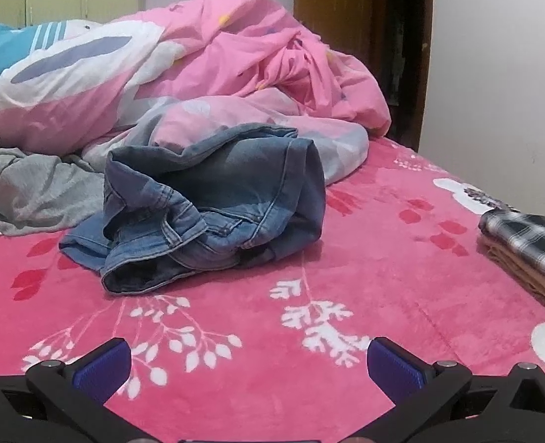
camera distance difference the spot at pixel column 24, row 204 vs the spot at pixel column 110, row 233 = 3 inches
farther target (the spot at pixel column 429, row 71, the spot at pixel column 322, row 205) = The spot at pixel column 429, row 71
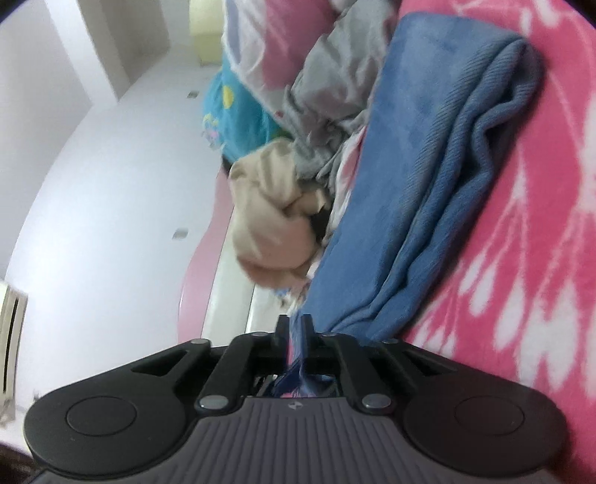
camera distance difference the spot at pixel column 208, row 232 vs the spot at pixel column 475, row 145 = 50 inches
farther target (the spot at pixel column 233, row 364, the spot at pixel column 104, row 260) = The spot at pixel column 104, row 260
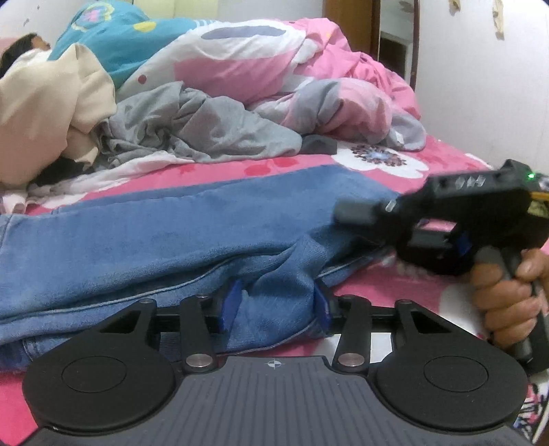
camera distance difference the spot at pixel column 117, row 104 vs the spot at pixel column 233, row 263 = 9 inches
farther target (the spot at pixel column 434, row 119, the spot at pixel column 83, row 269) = The spot at pixel column 434, row 119
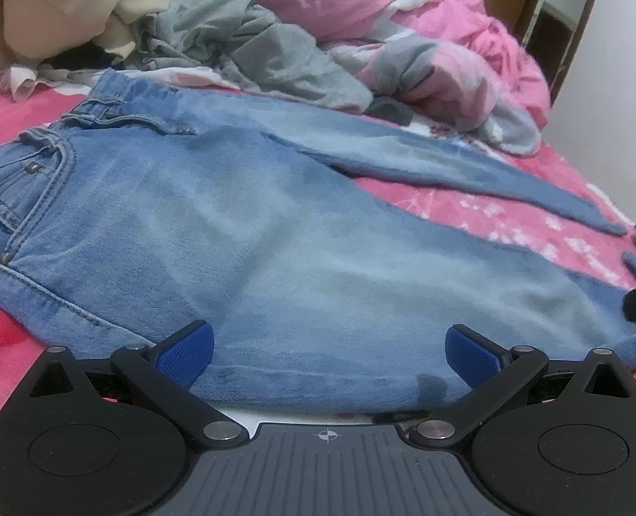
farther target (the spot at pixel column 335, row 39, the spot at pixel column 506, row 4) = The spot at pixel column 506, row 4
